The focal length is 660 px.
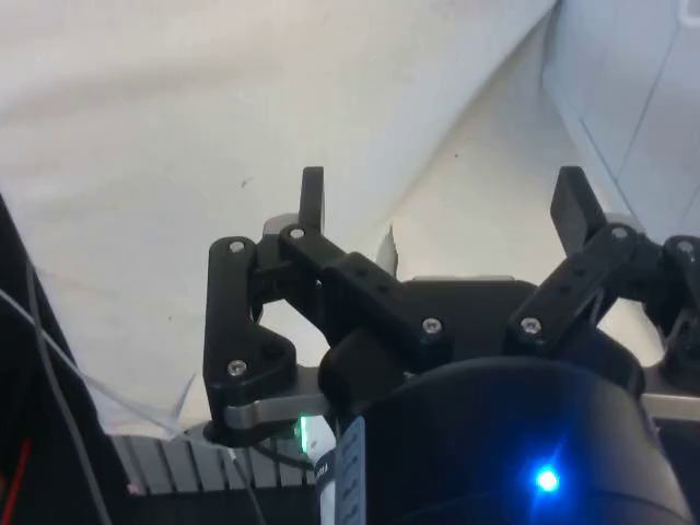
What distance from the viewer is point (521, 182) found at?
64.8 cm

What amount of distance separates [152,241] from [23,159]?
0.139 metres

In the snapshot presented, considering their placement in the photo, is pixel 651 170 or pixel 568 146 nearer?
pixel 651 170

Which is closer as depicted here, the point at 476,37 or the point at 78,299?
the point at 476,37

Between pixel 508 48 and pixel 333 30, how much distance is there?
0.140 m

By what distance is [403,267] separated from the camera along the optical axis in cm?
70.8

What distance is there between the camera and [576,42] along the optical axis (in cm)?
49.8

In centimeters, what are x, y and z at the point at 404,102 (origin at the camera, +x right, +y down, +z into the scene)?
(4.5, -14.8, 57.3)

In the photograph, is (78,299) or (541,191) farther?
(78,299)

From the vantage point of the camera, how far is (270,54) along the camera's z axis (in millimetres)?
543

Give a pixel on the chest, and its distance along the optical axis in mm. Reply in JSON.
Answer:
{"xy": [636, 98], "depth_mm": 409}

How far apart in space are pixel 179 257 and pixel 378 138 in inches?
9.78

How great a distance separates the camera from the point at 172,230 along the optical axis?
0.667m

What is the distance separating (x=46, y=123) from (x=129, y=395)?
40.0 cm

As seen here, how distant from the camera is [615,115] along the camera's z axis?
0.438 m

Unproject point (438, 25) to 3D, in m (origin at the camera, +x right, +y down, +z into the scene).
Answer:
(0.068, -0.198, 0.532)

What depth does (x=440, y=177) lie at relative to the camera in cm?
64.0

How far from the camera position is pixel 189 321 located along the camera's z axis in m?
0.764
